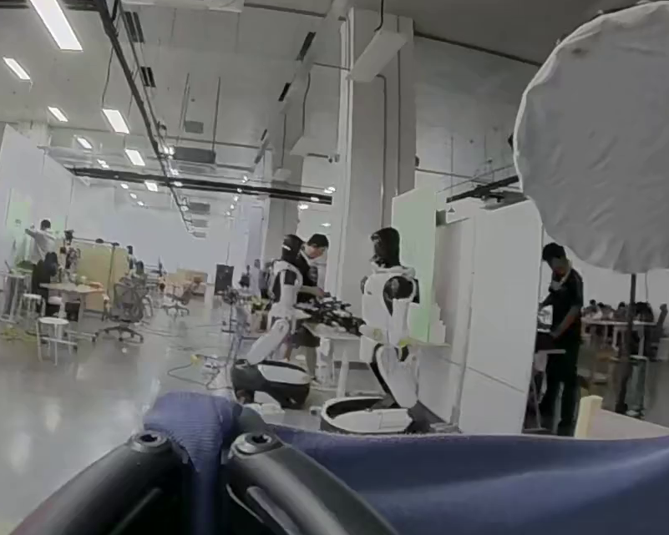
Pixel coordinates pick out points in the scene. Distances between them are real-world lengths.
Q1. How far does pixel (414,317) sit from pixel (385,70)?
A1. Best guess: 13 feet.

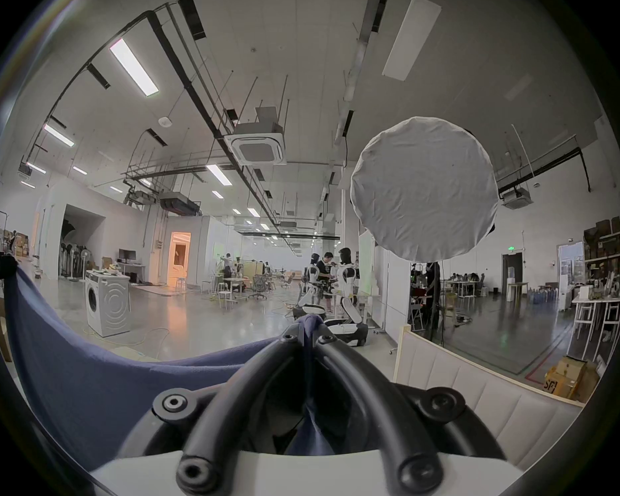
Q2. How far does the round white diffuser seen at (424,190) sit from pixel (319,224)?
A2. Best guess: 22 feet.

